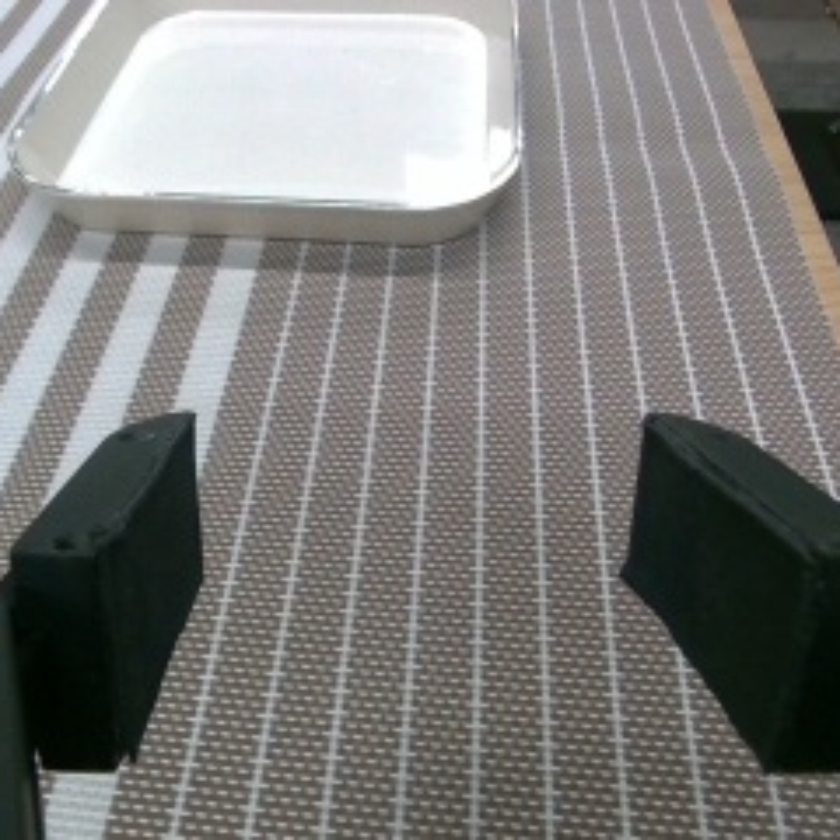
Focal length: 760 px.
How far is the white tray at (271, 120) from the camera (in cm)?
23.5
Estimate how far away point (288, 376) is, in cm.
19.2
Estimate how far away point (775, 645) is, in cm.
7.2
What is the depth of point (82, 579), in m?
0.067
